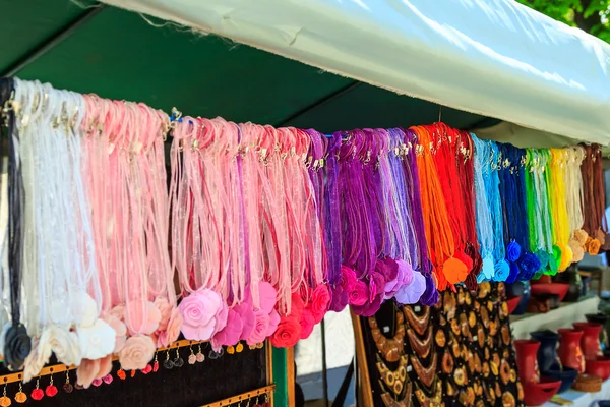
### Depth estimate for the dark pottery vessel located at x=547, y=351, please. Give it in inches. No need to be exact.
102 inches

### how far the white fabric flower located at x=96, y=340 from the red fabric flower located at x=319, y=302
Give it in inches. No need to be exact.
13 inches

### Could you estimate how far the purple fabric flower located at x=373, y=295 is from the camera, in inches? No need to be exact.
45 inches

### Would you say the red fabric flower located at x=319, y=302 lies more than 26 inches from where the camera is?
yes

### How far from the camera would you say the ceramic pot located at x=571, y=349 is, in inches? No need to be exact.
106 inches

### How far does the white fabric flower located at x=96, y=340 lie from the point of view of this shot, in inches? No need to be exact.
35 inches

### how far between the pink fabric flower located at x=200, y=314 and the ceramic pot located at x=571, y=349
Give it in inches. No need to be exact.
81 inches

